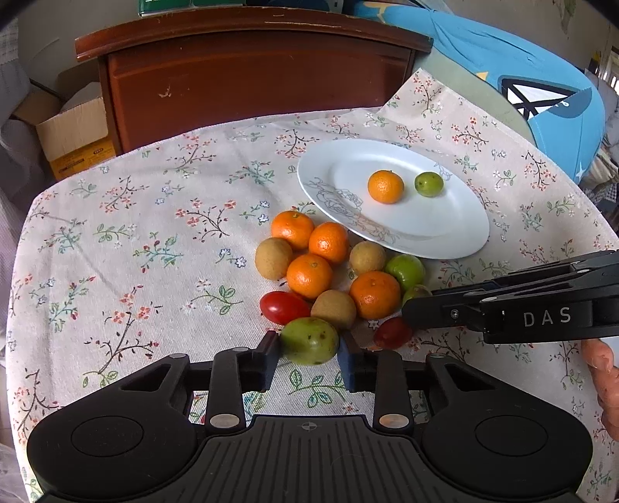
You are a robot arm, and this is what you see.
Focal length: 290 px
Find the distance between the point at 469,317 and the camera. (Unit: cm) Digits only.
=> 12.4
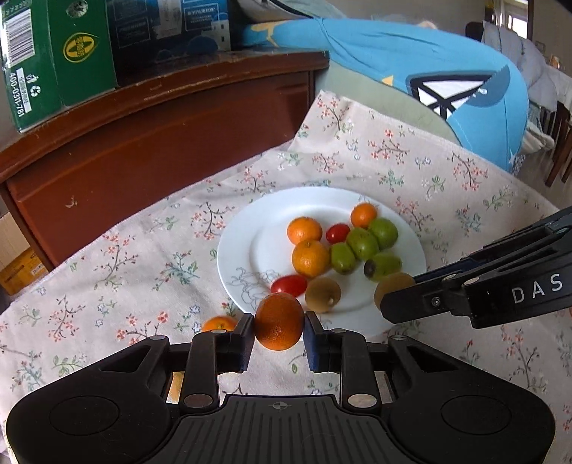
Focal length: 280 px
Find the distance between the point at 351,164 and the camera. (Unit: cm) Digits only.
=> 41.0
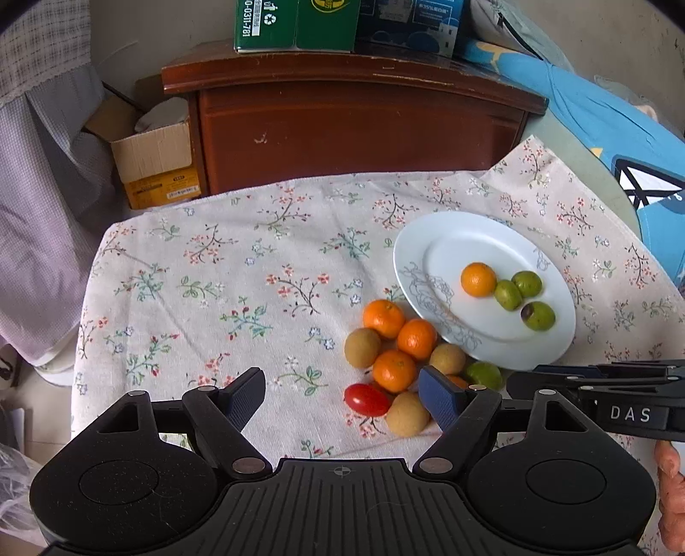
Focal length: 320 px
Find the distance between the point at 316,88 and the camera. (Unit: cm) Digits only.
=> 27.6
